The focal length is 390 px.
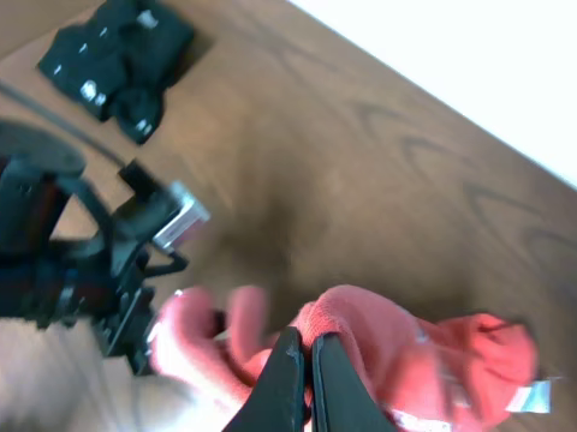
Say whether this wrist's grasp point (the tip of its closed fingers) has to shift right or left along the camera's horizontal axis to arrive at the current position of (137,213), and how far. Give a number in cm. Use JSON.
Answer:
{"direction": "left", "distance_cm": 11.6}

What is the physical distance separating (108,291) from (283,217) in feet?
0.892

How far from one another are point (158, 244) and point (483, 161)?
1.494 feet

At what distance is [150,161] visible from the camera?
0.575m

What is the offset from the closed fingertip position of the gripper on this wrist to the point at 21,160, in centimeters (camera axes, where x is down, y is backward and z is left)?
(-6.4, -11.9, 14.8)

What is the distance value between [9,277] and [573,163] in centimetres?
60.5

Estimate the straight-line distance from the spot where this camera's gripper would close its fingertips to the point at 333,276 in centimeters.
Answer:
39.8

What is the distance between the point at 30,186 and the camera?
217 mm

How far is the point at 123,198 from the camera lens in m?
0.553

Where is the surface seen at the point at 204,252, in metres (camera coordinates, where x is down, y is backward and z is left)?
(0.048, -0.512, 0.108)

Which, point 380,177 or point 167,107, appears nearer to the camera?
point 380,177

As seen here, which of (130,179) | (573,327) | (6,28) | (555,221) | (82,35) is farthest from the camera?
(6,28)

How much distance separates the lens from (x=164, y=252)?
1.010 ft

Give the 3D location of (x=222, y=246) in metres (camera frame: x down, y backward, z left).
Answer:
(0.040, -0.514, 0.084)

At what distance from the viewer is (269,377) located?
0.068 meters

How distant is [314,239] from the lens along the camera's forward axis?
0.509m

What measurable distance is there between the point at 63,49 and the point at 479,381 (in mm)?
687

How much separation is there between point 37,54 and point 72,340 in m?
0.502

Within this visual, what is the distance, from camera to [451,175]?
0.533 m

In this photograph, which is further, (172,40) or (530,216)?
(172,40)

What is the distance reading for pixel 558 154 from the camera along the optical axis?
497mm

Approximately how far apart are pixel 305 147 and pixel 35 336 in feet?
1.388

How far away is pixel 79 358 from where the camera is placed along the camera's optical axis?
46.9 cm

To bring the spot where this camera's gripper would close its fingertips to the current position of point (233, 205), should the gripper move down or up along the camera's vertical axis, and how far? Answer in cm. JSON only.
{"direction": "up", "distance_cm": 4.8}

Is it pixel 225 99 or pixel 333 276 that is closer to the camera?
pixel 333 276

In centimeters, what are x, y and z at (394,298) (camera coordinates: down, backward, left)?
(10.0, -47.0, -13.0)

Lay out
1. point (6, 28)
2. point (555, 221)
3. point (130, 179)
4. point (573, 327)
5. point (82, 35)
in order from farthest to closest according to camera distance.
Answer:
point (6, 28) → point (82, 35) → point (555, 221) → point (573, 327) → point (130, 179)
